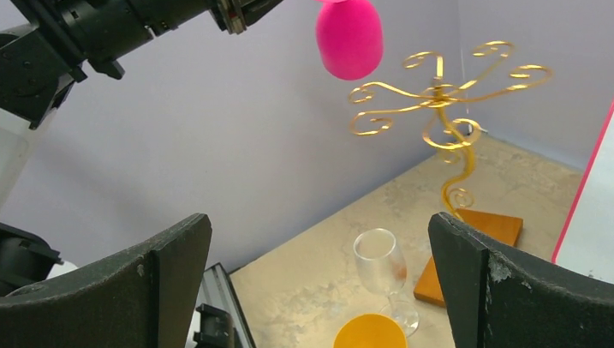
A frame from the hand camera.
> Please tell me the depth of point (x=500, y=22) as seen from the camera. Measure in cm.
74.7
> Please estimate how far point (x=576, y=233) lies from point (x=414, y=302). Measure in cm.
26.4
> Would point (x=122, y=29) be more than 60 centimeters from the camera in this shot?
nope
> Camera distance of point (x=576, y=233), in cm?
51.4
